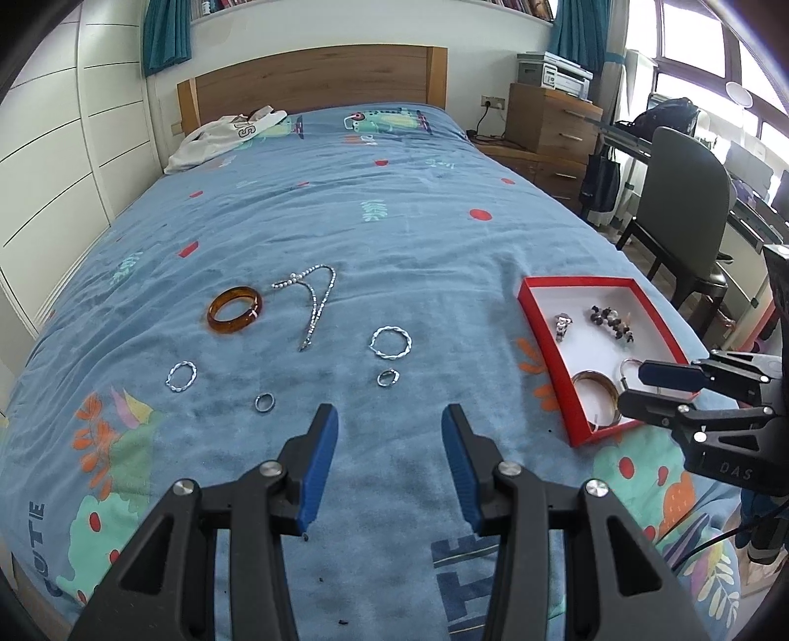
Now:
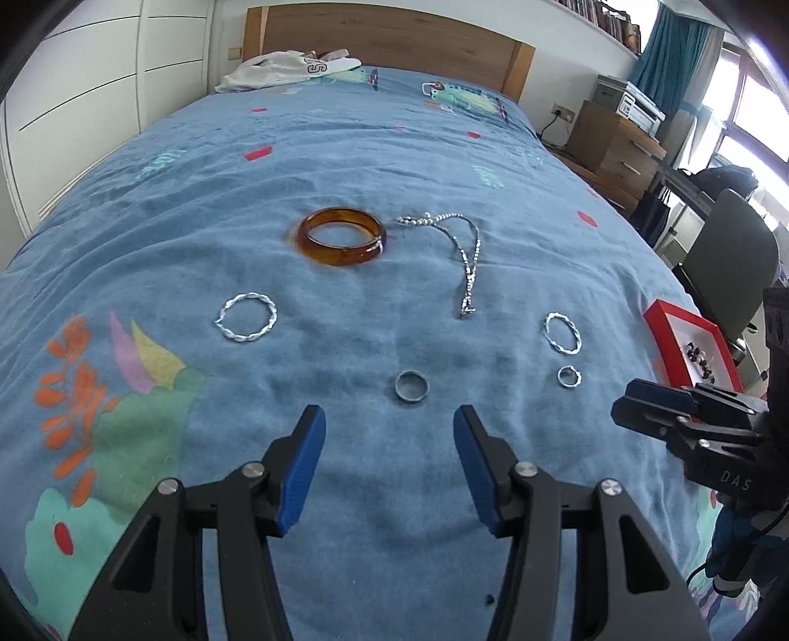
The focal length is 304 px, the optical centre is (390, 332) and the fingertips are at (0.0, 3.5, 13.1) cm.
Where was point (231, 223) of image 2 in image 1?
[169, 317]
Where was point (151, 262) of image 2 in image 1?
[128, 352]
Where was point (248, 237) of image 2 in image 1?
[179, 326]
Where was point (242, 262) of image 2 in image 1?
[176, 344]
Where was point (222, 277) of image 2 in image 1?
[167, 355]
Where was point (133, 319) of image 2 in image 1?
[124, 389]
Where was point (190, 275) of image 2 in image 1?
[150, 357]
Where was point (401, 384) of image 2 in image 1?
[260, 402]
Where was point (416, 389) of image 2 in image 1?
[268, 403]
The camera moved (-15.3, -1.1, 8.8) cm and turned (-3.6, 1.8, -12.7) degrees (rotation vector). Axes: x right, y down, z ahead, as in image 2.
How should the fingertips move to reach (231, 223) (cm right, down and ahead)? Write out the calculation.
Same point in image 1: (169, 317)
Lens distortion: too large to triangulate
Depth by eye: about 23.1 cm
Right of the camera: about -14.2 cm
Down from the camera: about -9.7 cm
From the fingertips = (right, down, depth) - fingertips = (-14.2, -9.7, 23.1) - (0.0, 3.5, 13.1) = (-14.2, -13.2, 10.0) cm
Would the fingertips close on that exact spot? no
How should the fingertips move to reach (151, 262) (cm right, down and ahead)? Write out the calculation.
Same point in image 1: (128, 352)
Lens distortion: too large to triangulate
Depth by eye: about 18.8 cm
Right of the camera: about -19.8 cm
Down from the camera: about -5.8 cm
From the fingertips = (right, down, depth) - fingertips = (-19.8, -5.8, 18.8) - (0.0, 3.5, 13.1) = (-19.8, -9.3, 5.7) cm
Would the fingertips close on that exact spot? no
